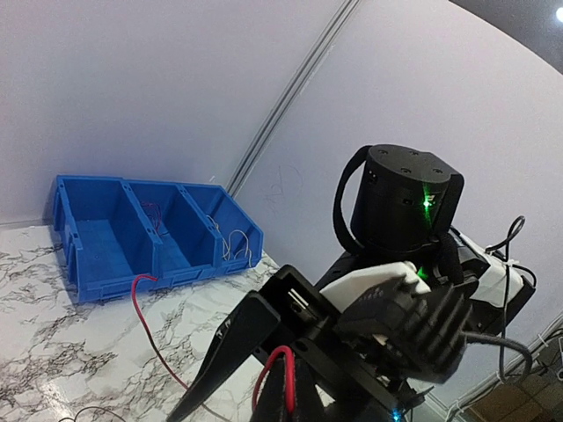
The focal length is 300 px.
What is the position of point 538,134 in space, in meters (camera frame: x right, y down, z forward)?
(0.635, -0.209, 0.542)

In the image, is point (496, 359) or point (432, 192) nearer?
point (432, 192)

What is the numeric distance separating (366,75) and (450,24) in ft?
0.976

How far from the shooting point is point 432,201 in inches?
6.58

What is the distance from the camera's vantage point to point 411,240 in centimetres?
18.0

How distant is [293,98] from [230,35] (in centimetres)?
33.9

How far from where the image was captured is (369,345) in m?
0.145

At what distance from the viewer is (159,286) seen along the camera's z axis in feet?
1.704

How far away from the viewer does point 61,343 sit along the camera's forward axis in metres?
0.335

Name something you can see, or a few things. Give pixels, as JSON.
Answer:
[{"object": "red cable", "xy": [145, 325]}]

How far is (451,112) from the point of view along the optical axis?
654mm

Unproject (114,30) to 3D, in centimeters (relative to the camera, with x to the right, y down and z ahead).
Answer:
(-29.2, -31.6, 37.6)

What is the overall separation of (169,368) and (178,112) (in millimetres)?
529

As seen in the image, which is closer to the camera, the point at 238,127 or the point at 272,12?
the point at 272,12

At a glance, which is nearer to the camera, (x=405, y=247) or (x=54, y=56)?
(x=405, y=247)

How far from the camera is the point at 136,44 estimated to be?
0.426 m

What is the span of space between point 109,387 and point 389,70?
935 millimetres

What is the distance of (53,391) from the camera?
10.66 inches
